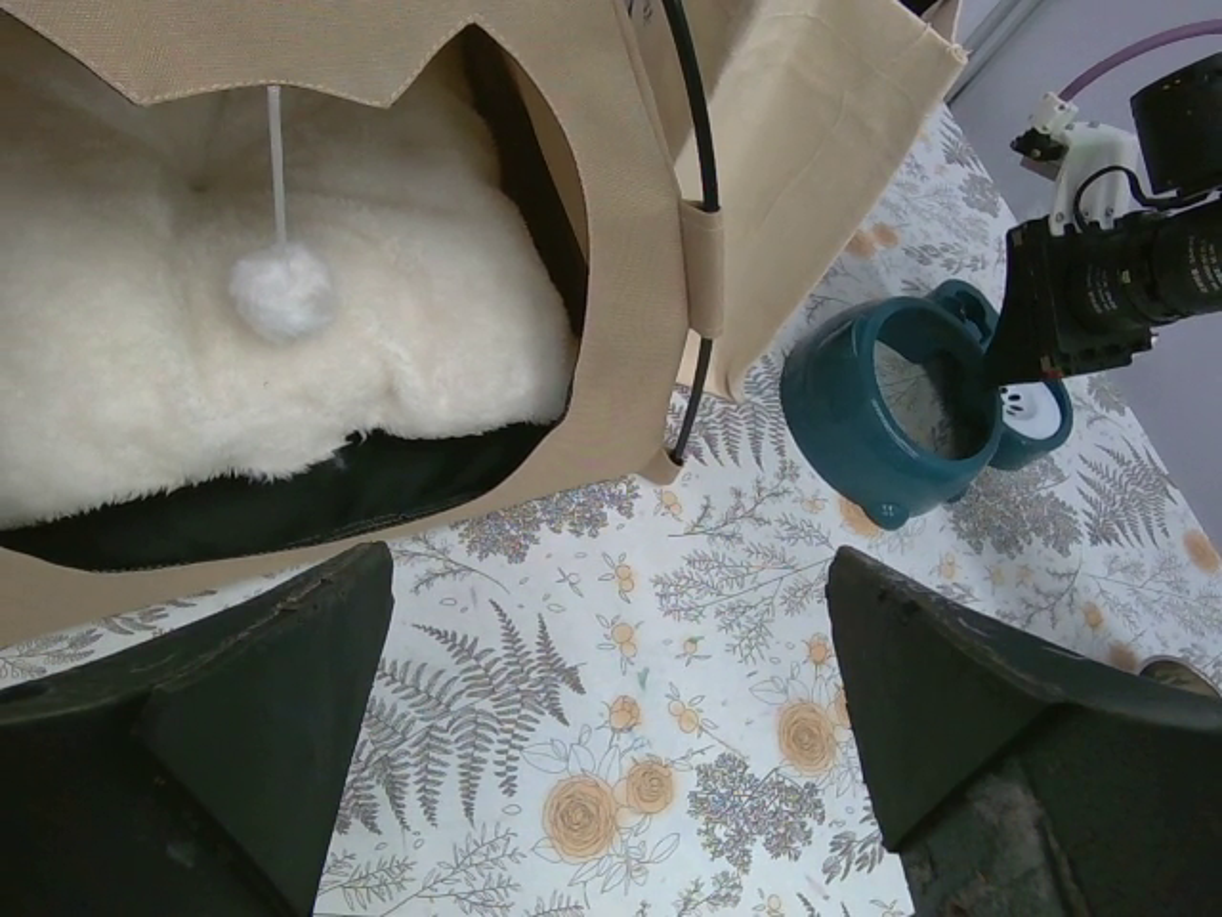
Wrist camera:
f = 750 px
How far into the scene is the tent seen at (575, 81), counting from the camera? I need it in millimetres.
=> Approximately 255 millimetres.
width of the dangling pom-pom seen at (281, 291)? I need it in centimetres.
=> Approximately 3.8 centimetres.
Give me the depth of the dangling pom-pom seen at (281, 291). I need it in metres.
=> Approximately 0.288 metres.
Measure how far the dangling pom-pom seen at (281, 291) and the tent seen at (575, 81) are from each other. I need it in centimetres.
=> Approximately 13.7 centimetres.
